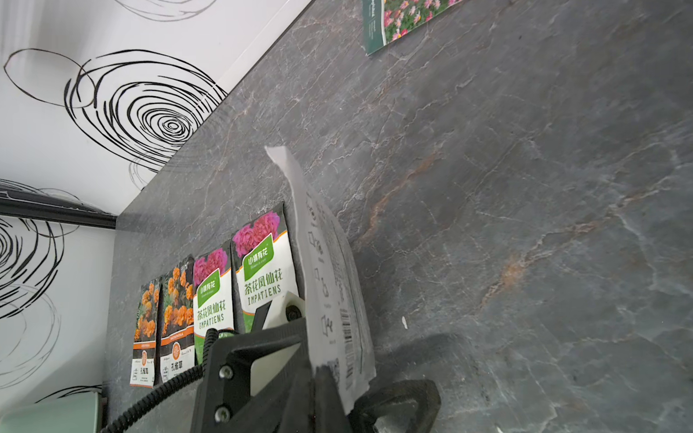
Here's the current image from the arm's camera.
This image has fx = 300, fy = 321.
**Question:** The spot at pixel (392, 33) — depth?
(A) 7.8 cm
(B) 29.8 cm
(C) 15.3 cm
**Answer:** (B) 29.8 cm

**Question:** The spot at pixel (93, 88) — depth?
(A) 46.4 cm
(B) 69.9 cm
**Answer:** (A) 46.4 cm

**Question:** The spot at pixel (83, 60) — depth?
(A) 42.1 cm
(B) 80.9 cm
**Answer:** (A) 42.1 cm

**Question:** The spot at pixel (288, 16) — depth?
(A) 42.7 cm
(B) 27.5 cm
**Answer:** (A) 42.7 cm

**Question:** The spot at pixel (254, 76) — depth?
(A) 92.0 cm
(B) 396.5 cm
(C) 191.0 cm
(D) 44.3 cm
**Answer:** (D) 44.3 cm

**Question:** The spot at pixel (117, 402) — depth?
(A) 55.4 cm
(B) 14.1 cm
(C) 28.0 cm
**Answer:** (A) 55.4 cm

